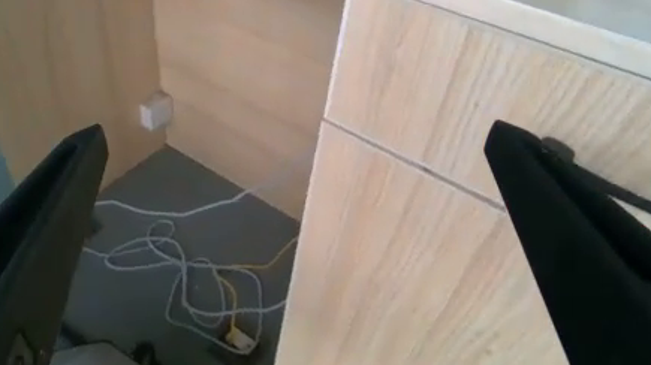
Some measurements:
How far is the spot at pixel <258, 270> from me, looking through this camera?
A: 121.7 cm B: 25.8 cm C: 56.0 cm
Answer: A
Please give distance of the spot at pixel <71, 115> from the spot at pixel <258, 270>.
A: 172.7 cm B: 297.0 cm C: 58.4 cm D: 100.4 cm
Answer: C
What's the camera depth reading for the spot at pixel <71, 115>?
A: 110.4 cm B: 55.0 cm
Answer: A
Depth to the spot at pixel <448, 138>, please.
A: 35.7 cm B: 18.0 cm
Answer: A
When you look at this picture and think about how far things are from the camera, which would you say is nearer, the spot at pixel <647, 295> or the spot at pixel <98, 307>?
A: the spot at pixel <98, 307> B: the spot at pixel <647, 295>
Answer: B
